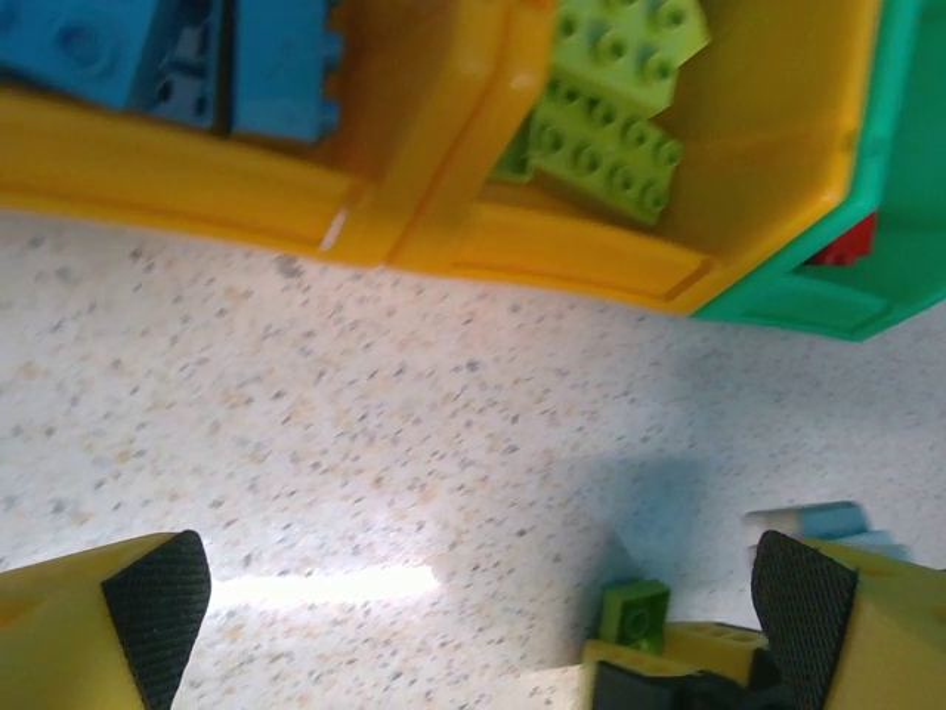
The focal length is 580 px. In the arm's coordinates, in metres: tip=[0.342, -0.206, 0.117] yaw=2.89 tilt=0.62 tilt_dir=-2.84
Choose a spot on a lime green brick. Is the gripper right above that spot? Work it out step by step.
Lime green brick: pixel (636, 607)
Spot straight below the gripper: (311, 415)
Gap right in the image ≈ 0.135 m
Gap up in the image ≈ -0.103 m
Image right, in the arm's axes = (cos(yaw), sin(yaw)) = (cos(2.89), sin(2.89)) = (-0.969, 0.249)
Image up, in the arm's axes = (-sin(yaw), cos(yaw)) = (-0.249, -0.969)
Move = gap right × image right + gap up × image up = 0.135 × (-0.969, 0.249) + (-0.103) × (-0.249, -0.969) = (-0.105, 0.133) m
Target = tip + move = (0.342, -0.206) + (-0.105, 0.133) = (0.237, -0.073) m
Length of the move = √((-0.105)² + 0.133²) = 0.169 m
Lined up (within 0.02 m)? 0.169 ≥ 0.02, so no
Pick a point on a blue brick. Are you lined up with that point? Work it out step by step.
Blue brick: pixel (284, 52)
Spot straight below the gripper: (311, 415)
Gap right in the image ≈ -0.011 m
Gap up in the image ≈ 0.097 m
Image right, in the arm's axes = (cos(yaw), sin(yaw)) = (cos(2.89), sin(2.89)) = (-0.969, 0.249)
Image up, in the arm's axes = (-sin(yaw), cos(yaw)) = (-0.249, -0.969)
Move = gap right × image right + gap up × image up = -0.011 × (-0.969, 0.249) + 0.097 × (-0.249, -0.969) = (-0.013, -0.097) m
Target = tip + move = (0.342, -0.206) + (-0.013, -0.097) = (0.329, -0.303) m
Length of the move = √((-0.013)² + (-0.097)²) = 0.098 m
Lined up (within 0.02 m)? 0.098 ≥ 0.02, so no
